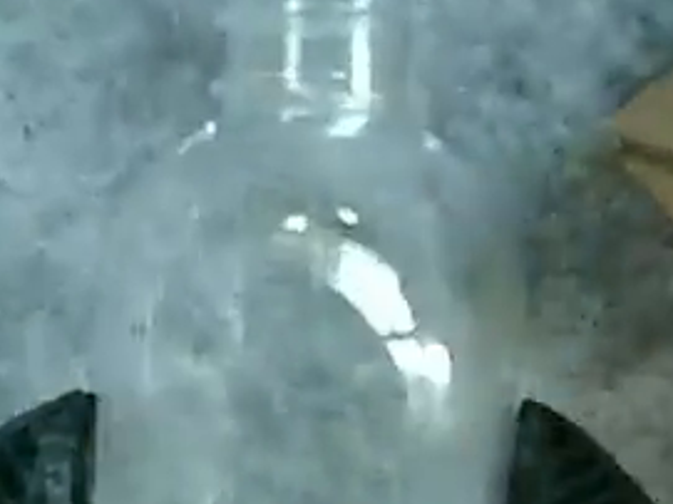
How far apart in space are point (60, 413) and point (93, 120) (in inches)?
1.26

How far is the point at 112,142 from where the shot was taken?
0.122m

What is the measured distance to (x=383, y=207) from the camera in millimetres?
120

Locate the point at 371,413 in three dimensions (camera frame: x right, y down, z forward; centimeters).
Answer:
(0.4, 1.8, 12.4)

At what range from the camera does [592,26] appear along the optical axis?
125 mm

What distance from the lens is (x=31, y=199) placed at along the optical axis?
123 mm

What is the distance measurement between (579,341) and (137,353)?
51mm

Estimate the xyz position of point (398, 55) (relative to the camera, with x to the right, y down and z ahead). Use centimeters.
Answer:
(0.7, -2.1, 12.3)

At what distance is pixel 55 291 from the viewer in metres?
0.126

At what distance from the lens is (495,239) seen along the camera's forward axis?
0.423 feet

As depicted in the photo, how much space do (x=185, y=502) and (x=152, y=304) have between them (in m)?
0.023

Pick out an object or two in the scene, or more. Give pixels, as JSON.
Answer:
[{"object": "clear uncapped bottle", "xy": [299, 252]}]

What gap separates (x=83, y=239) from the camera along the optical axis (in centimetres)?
12.4

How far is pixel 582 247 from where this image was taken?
13.1cm

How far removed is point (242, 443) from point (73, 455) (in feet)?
0.069
